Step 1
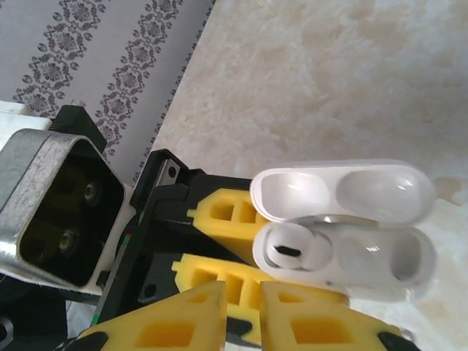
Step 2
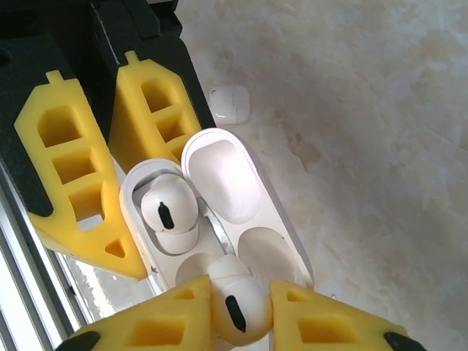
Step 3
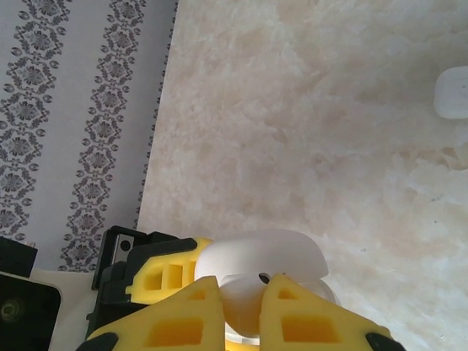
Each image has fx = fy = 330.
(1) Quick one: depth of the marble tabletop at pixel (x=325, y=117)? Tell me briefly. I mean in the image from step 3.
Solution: Estimated at 38.1 cm.
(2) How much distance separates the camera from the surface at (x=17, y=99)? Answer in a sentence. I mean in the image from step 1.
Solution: I'd estimate 56.0 cm.
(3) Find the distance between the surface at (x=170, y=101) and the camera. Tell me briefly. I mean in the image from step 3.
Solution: Maybe 62.2 cm.
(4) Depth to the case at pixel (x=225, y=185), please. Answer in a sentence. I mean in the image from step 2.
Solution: The depth is 9.6 cm.
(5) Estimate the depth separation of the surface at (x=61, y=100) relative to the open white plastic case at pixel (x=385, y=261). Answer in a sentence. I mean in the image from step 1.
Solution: The surface at (x=61, y=100) is 50.3 cm farther back.
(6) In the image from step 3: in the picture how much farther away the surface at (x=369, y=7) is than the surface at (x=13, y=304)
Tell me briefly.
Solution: by 23.3 cm
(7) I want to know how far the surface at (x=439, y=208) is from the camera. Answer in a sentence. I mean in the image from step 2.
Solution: The camera is 36.0 cm from the surface at (x=439, y=208).
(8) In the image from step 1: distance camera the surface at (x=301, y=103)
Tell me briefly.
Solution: Approximately 47.1 cm.
